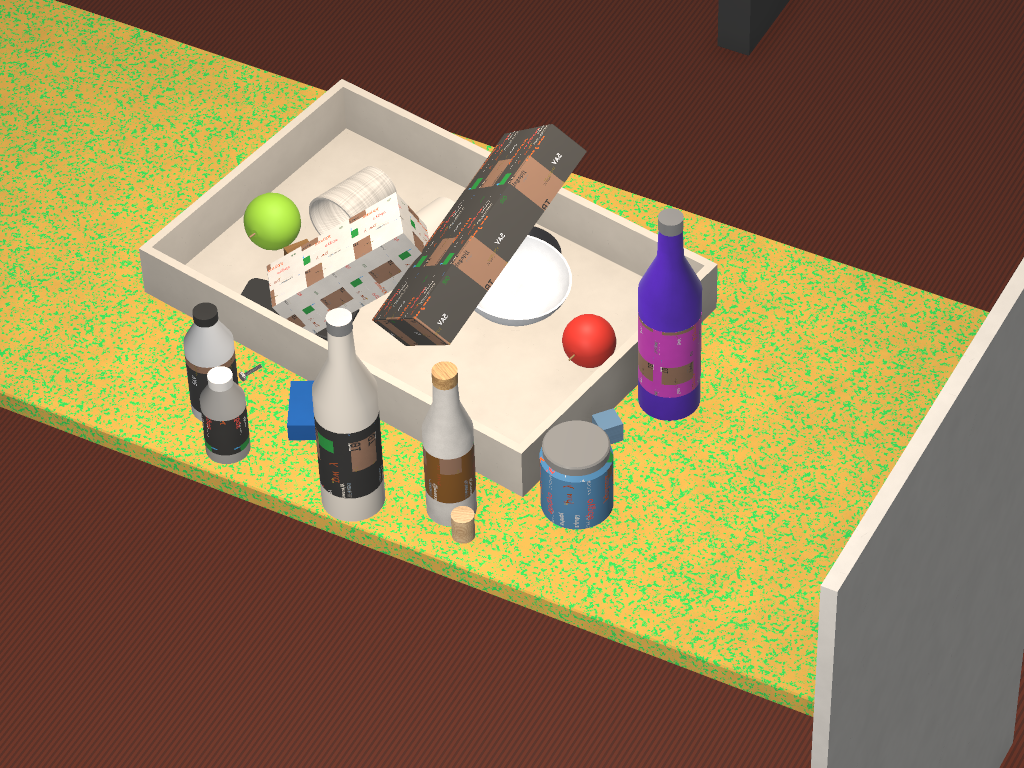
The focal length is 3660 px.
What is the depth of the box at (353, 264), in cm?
449.0
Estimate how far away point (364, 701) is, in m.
5.185
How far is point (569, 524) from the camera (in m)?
4.299
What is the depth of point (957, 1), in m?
6.244
